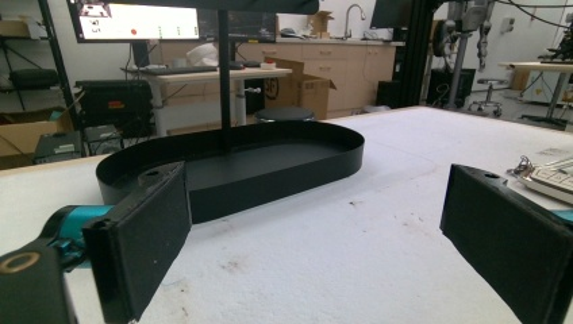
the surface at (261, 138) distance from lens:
42.5 centimeters
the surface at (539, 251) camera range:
6.0 centimeters
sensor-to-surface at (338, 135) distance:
41.6 centimeters
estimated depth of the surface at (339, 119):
59.1 centimeters
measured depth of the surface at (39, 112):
219.4 centimeters
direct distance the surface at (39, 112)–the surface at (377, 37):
338.1 centimeters
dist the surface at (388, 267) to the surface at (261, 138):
27.3 centimeters
